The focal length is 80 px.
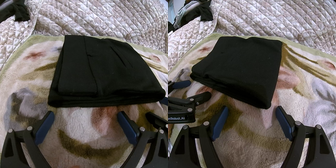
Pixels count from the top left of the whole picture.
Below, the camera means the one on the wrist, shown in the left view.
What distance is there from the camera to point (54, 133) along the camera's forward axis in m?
0.085

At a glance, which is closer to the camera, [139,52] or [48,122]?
[48,122]

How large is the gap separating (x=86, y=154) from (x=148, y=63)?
12.07 inches

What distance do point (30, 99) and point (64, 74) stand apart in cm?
7.0

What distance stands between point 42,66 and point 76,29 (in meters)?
0.259

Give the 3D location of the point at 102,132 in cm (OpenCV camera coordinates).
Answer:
(2.4, 6.3, 8.7)

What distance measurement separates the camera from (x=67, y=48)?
0.159 m

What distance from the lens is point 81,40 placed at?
0.174 metres

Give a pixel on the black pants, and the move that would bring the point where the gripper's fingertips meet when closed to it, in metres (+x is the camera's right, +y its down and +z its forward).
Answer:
[99,72], offset (0.022, -0.060, -0.008)

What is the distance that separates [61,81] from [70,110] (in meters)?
0.043

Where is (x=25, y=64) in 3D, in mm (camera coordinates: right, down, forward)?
(-145, -51, 154)

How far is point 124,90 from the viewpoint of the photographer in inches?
3.68

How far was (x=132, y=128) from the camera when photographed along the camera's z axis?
6.1cm

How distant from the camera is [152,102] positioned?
107mm

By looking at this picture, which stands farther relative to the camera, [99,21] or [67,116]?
[99,21]

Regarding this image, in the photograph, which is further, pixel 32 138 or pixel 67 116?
pixel 67 116

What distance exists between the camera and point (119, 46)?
18.0 cm

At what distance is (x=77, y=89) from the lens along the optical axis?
99 mm

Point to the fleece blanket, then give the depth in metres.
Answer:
(81, 130), 0.090 metres
